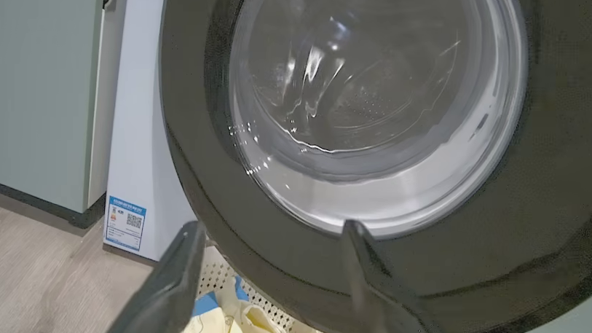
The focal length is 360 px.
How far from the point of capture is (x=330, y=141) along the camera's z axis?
533 millimetres

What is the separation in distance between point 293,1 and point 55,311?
59.6 cm

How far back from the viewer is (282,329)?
539mm

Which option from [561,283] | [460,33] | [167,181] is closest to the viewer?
[561,283]

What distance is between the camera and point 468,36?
17.18 inches

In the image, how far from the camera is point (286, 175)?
52.8 cm

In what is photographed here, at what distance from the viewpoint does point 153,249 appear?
0.646 meters

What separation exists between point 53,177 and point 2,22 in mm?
251

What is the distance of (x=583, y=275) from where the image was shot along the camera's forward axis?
22.8cm

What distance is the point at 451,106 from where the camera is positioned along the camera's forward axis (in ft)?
1.578

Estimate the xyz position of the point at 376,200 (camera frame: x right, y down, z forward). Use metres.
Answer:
(0.123, 0.052, 0.554)

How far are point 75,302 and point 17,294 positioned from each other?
9.2cm

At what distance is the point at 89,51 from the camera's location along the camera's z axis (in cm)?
47.2

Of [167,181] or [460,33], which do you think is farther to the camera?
[167,181]

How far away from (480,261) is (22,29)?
0.610 metres

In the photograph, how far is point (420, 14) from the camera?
17.17 inches

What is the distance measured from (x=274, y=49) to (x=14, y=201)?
63.0 centimetres

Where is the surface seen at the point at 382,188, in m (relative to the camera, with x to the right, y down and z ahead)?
(0.130, 0.034, 0.546)

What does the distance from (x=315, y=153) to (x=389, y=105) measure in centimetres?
12.5

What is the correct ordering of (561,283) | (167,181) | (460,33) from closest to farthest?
1. (561,283)
2. (460,33)
3. (167,181)

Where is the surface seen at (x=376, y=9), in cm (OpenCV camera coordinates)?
(9.7, -19.0, 44.0)

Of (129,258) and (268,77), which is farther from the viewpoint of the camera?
(129,258)

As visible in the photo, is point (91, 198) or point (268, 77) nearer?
point (268, 77)
